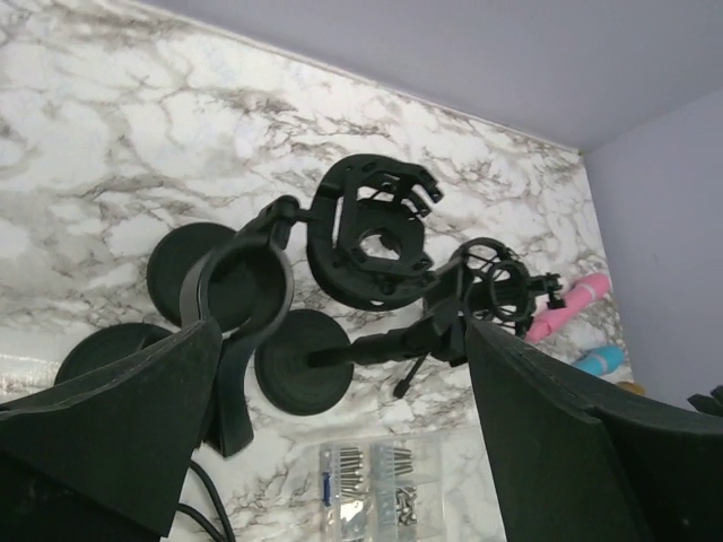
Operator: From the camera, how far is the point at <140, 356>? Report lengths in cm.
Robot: 10.7 cm
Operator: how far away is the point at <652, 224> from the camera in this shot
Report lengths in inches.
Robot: 33.3 in
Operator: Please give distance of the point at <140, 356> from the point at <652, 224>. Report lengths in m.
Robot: 0.966 m
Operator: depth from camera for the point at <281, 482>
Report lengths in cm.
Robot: 42.3 cm
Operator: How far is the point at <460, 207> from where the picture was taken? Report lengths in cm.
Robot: 66.6 cm
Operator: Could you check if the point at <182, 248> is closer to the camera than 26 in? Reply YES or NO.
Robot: YES
